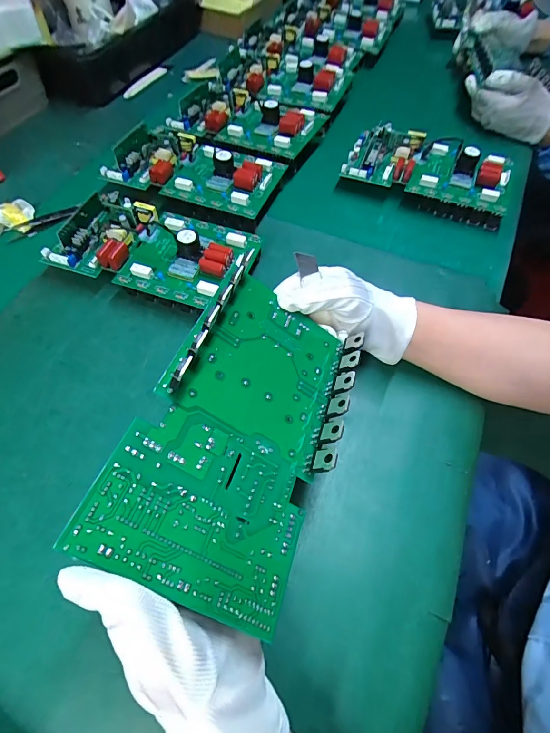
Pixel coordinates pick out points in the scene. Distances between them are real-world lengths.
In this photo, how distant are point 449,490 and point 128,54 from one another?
2.576 ft

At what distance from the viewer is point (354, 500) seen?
334 millimetres

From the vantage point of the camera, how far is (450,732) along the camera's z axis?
31.2cm

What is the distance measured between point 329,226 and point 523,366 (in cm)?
29.7

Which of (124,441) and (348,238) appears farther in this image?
(348,238)

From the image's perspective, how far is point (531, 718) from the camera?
0.261 meters

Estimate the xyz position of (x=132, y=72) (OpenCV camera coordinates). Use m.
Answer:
(-0.240, -0.495, 0.639)

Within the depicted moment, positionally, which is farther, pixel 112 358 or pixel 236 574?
pixel 112 358

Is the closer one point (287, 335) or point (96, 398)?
point (287, 335)

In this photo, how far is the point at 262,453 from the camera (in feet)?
0.842

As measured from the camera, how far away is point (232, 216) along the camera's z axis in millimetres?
483

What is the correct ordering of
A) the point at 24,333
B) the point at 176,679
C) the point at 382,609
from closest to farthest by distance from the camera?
the point at 176,679 → the point at 382,609 → the point at 24,333

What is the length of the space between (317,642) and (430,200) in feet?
1.726

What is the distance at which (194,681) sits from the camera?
184mm

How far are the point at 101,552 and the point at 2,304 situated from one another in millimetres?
371

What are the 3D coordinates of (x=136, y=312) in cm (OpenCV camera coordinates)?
(-15.6, -6.1, 42.8)

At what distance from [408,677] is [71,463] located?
1.048ft

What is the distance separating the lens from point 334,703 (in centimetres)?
26.5

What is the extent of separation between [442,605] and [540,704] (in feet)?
0.252

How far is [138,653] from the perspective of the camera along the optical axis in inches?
6.93

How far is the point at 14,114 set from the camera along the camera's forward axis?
58.2 centimetres

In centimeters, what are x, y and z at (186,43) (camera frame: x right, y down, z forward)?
(-17.9, -65.5, 76.9)

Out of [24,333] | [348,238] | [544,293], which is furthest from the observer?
[544,293]
